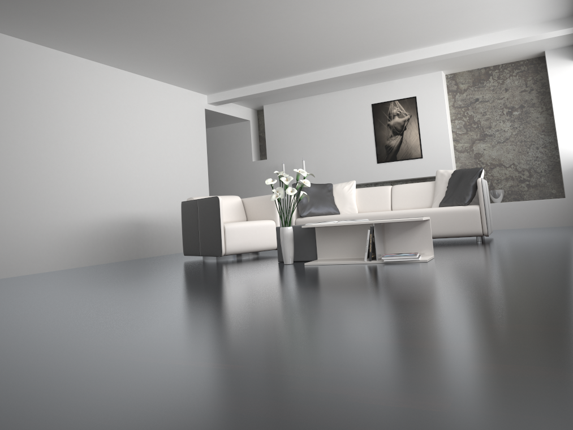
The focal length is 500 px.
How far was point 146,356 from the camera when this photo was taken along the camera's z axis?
62.1 inches

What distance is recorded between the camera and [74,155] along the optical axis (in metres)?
5.77

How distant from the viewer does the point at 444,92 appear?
24.9 ft

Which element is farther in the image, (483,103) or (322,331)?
(483,103)

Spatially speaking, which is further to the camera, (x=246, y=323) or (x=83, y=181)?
(x=83, y=181)

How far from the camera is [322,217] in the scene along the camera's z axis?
19.6ft

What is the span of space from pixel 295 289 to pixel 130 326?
97 centimetres

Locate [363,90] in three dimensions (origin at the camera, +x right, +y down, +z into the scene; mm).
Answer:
(1298, -2094, 8208)

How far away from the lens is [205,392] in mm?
1208

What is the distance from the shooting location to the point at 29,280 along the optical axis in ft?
15.0

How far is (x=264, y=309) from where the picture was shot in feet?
7.28

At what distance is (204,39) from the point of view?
18.3 ft

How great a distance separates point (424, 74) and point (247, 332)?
6899 mm

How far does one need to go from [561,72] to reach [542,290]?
19.4 feet

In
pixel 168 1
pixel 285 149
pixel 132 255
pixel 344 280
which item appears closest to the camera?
pixel 344 280

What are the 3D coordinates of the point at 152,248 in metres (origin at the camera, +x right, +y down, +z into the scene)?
(-1.81, 0.44, 6.84)

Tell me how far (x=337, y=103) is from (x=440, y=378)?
762 centimetres

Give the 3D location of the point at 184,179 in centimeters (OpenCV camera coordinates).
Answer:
(-153, -54, 750)

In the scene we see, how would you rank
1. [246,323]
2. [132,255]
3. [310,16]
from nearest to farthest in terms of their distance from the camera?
[246,323]
[310,16]
[132,255]

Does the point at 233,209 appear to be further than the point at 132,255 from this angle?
No

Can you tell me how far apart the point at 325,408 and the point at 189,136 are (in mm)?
6954

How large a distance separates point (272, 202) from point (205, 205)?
75cm

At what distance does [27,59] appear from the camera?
525 centimetres
